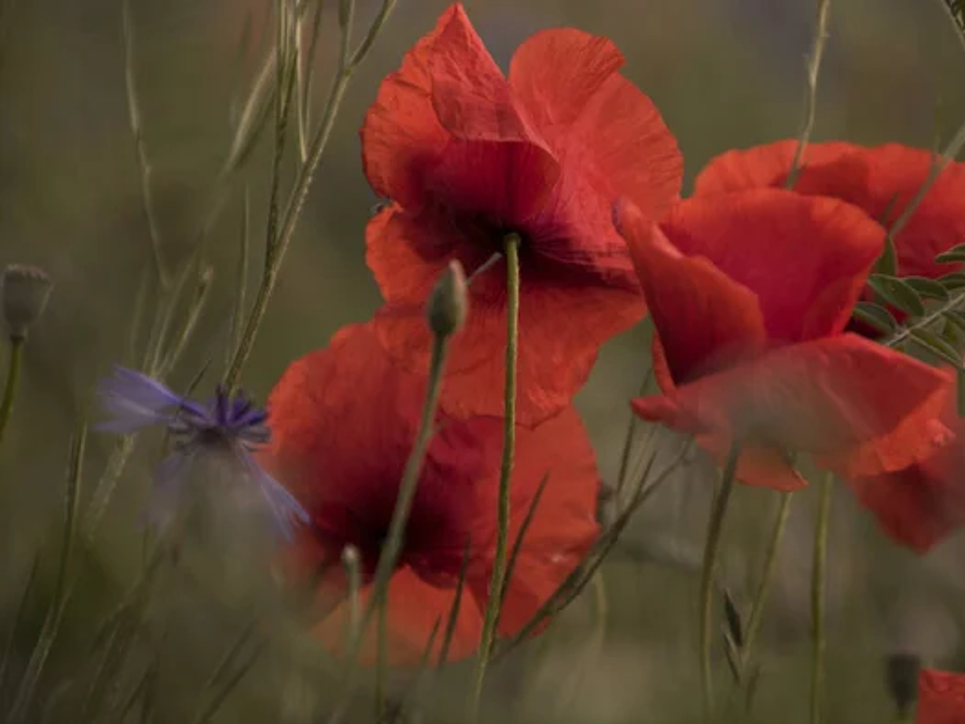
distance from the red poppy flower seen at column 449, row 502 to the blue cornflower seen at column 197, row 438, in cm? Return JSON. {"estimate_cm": 10.8}
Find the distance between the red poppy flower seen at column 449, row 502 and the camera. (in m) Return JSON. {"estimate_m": 0.566}
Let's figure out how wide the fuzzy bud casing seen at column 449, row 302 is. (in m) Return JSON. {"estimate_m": 0.007}
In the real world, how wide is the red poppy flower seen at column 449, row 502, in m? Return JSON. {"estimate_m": 0.081}
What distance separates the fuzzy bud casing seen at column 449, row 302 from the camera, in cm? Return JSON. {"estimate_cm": 42.8}
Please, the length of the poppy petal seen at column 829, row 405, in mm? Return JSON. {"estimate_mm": 53}
